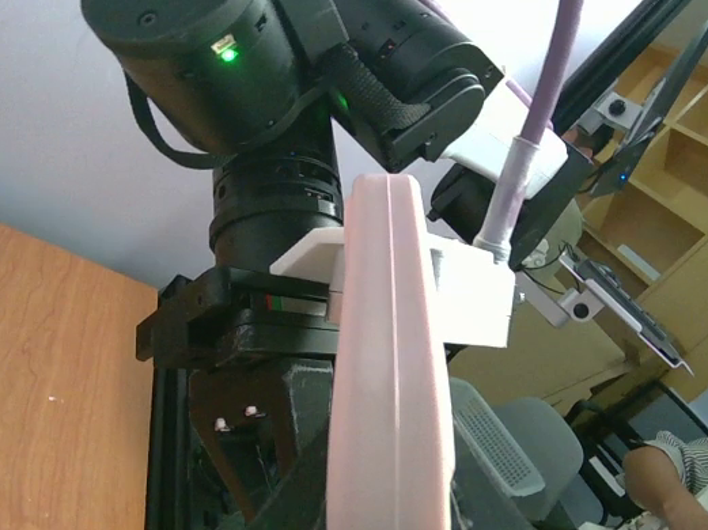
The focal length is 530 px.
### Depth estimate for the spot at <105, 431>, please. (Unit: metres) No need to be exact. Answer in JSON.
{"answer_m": 0.51}

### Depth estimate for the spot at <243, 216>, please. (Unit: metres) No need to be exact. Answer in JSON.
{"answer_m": 0.22}

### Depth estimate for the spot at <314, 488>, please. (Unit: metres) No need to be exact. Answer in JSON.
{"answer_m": 0.08}

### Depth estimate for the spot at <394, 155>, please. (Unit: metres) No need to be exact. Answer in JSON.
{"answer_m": 0.23}

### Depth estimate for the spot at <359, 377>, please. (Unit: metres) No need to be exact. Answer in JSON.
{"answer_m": 0.07}

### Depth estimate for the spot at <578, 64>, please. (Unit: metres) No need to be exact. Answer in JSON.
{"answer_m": 0.73}

